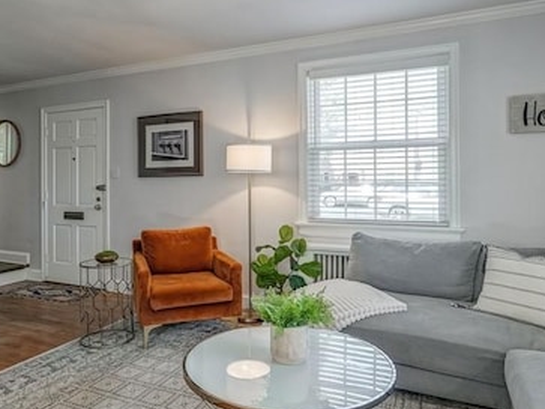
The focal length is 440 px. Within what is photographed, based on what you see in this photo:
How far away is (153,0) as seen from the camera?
2.86 m

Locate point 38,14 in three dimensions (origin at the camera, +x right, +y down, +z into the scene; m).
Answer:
(-1.69, -1.37, 3.03)

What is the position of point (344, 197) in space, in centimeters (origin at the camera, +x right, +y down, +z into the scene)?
(59, -6, 371)

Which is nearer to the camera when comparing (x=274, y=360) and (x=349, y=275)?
(x=274, y=360)

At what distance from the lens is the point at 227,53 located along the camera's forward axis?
3994mm

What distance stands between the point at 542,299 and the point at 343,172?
1705 millimetres

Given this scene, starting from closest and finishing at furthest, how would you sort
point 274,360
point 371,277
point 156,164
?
point 274,360 → point 371,277 → point 156,164

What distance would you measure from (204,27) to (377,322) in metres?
2.49

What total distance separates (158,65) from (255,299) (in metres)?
3.24

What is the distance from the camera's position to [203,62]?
414 centimetres

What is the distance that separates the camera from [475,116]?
130 inches

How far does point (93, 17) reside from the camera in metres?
3.11

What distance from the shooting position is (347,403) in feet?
4.93

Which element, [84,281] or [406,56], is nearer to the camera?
[406,56]

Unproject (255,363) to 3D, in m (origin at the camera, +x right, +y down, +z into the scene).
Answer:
(-0.07, 0.65, 1.81)

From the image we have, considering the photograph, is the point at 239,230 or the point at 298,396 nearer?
the point at 298,396

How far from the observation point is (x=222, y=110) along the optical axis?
4.09 metres

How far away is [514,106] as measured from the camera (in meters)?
3.20

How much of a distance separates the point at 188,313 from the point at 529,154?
8.63ft

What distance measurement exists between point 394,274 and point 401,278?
2.1 inches

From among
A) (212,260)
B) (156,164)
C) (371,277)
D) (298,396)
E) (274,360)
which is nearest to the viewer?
(298,396)

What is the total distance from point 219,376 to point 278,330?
0.96 feet

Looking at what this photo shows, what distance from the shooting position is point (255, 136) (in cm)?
398
